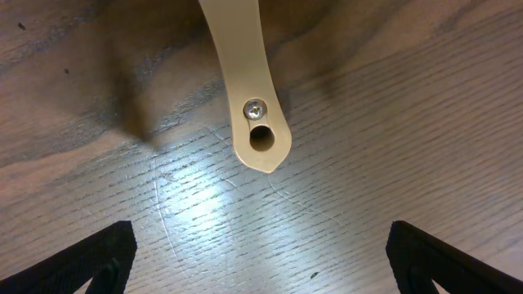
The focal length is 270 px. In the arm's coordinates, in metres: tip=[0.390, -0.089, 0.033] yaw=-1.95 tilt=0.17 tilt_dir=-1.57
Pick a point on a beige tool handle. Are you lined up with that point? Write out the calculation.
Beige tool handle: at (262, 139)
Spot straight below the gripper: (245, 183)
Offset right in the picture ≈ 0.006 m
Offset up in the picture ≈ 0.028 m
Picture right, in the arm's axes = (cos(yaw), sin(yaw)) = (cos(-1.95), sin(-1.95)) = (-0.370, -0.929)
Picture up, in the arm's axes = (-sin(yaw), cos(yaw)) = (0.929, -0.370)
Move = offset right × picture right + offset up × picture up = 0.006 × (-0.370, -0.929) + 0.028 × (0.929, -0.370) = (0.024, -0.016) m
Goal = tip + move = (0.390, -0.089) + (0.024, -0.016) = (0.414, -0.105) m
Distance to move = √(0.024² + (-0.016)²) = 0.029 m
Lined up (within 0.02 m)? 0.029 ≥ 0.02, so no
